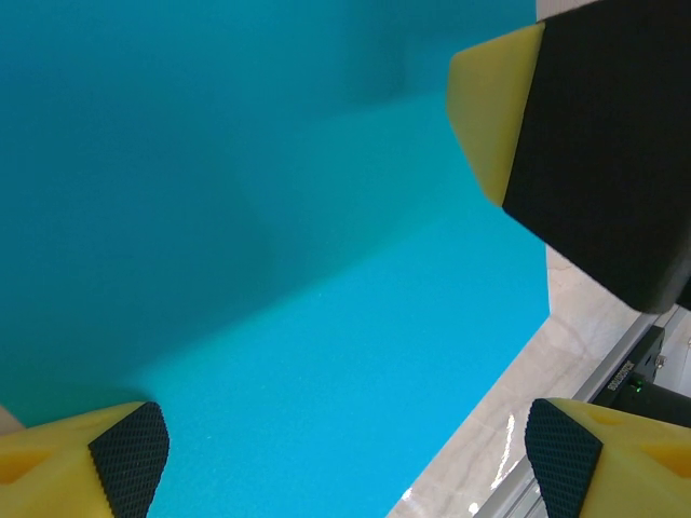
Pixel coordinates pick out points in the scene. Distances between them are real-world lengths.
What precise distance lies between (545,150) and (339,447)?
0.11m

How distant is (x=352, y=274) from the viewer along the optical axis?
0.405ft

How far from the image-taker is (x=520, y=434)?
0.24 m

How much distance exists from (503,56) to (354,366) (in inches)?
3.73

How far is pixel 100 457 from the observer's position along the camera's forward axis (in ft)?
0.23

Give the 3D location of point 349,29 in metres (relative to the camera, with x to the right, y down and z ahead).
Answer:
(0.002, -0.056, 0.102)

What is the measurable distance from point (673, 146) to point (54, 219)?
0.330ft

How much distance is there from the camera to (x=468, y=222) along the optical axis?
15.7cm

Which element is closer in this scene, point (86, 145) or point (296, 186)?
point (86, 145)

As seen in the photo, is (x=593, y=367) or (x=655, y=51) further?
(x=593, y=367)

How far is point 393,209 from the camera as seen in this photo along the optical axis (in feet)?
0.42

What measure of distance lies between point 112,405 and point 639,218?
0.11 m

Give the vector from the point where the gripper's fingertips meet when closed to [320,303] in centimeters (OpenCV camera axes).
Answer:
(-0.6, -2.3, 2.5)

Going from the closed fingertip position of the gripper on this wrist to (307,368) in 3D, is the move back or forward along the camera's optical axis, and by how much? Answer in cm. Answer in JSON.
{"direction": "forward", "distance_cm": 2.8}

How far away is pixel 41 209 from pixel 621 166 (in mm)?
97

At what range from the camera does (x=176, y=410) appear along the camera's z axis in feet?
0.32

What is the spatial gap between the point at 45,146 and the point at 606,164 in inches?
3.69

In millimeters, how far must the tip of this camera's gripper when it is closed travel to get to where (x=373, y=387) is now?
53

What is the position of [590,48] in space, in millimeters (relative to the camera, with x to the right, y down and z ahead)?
(40, -34, 67)

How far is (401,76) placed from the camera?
0.12m

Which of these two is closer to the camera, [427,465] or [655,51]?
[655,51]

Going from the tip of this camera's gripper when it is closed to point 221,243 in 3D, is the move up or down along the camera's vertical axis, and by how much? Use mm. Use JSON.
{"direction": "up", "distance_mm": 39}

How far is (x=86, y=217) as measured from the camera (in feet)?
0.25

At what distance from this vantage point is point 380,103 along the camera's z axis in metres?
0.11

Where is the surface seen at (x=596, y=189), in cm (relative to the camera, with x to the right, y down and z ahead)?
(4.5, -1.3, 7.4)

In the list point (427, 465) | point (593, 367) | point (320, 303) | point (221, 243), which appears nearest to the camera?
point (221, 243)

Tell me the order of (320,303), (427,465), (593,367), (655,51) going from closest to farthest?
(655,51) < (320,303) < (427,465) < (593,367)
